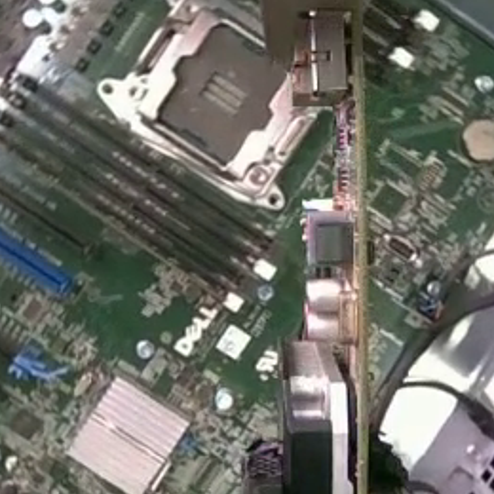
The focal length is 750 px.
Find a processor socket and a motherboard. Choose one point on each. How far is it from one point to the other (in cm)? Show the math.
Processor socket: at (204, 95), depth ≈ 35.1 cm
Motherboard: at (27, 282), depth ≈ 35.2 cm
Difference in the image plane ≈ 12.1 cm
Depth difference = 35.2 - 35.1 = 0.1 cm
Total distance = sqrt(difference in the image plane^2 + depth difference^2) = sqrt(12.1^2 + 0.1^2) = 12.1 cm
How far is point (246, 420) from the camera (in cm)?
35.6
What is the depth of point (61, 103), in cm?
34.8
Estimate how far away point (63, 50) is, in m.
0.35
